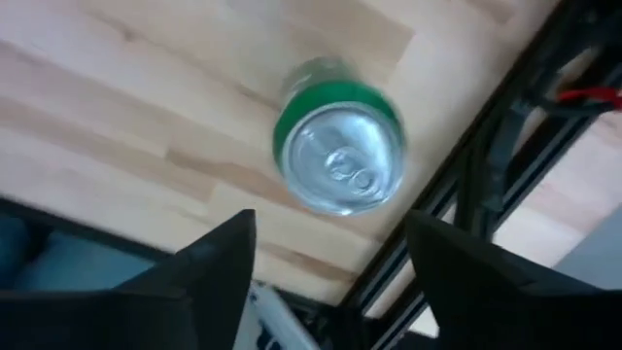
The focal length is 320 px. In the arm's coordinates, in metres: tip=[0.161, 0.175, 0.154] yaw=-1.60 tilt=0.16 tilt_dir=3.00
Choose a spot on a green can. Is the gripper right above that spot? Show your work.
Green can: pixel (338, 147)
Spot straight below the gripper: (334, 175)
Gap right in the image: about 0.002 m
Gap up in the image: about 0.013 m
Image right, in the arm's axes = (cos(yaw), sin(yaw)) = (cos(-1.60), sin(-1.60)) = (-0.029, -1.000)
Image up, in the arm's axes = (-sin(yaw), cos(yaw)) = (1.000, -0.029)
Move = gap right * image right + gap up * image up = 0.002 * (-0.029, -1.000) + 0.013 * (1.000, -0.029) = (0.013, -0.002) m
Goal = tip + move = (0.161, 0.175) + (0.013, -0.002) = (0.174, 0.173) m
Distance to move = sqrt(0.013^2 + (-0.002)^2) = 0.013 m
Lined up (within 0.02 m)? 0.013 < 0.02, so yes
